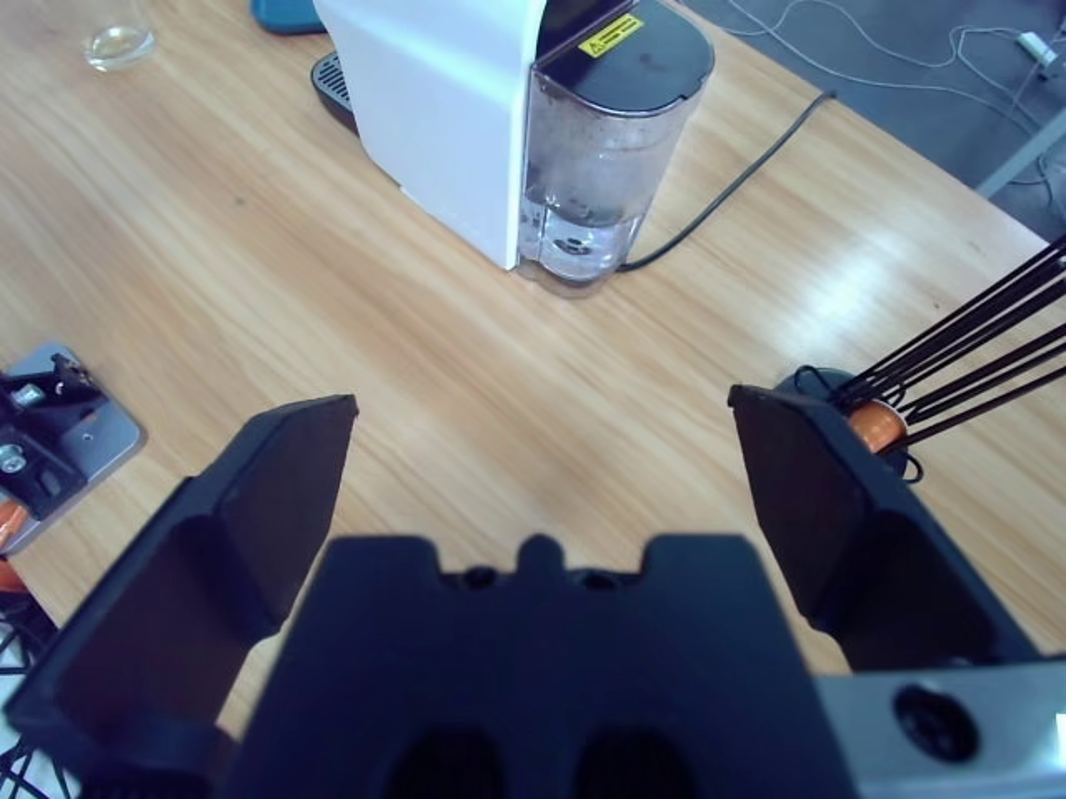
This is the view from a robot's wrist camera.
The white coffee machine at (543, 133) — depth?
28.1 centimeters.
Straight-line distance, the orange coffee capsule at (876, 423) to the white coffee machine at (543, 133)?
26.8 centimeters.
